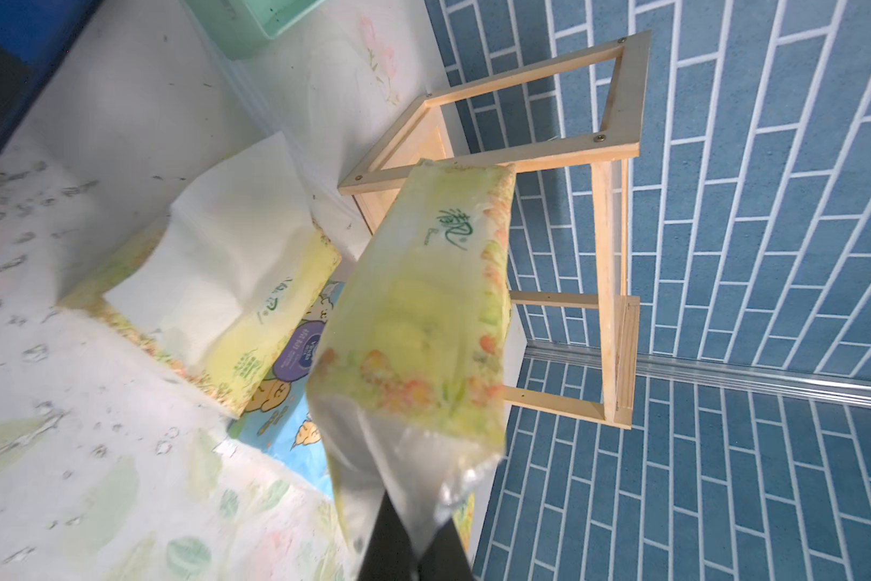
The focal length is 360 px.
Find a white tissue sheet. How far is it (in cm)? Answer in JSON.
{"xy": [239, 230], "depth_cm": 20.2}
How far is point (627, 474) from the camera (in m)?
0.70
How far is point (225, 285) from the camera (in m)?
0.19
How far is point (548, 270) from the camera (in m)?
0.74
